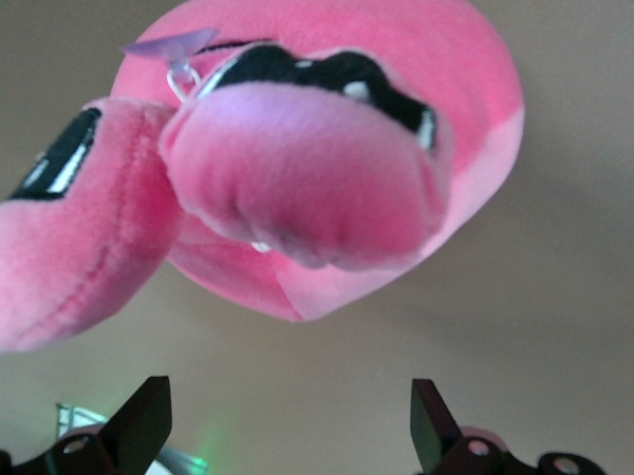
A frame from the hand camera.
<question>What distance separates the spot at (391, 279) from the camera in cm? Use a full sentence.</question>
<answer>The spot at (391, 279) appears at a camera distance of 15.9 centimetres.</answer>
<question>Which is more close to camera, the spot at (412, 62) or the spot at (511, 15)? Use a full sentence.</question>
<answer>Weighing the spot at (412, 62) against the spot at (511, 15) for camera distance, the nearer is the spot at (412, 62).</answer>
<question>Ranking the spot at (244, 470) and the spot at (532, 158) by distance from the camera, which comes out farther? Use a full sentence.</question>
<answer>Comparing the spot at (244, 470) with the spot at (532, 158), the object at greater depth is the spot at (244, 470).</answer>
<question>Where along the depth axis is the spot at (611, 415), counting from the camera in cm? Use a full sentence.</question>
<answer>Relative to the camera, the spot at (611, 415) sits at a depth of 32.5 centimetres.</answer>
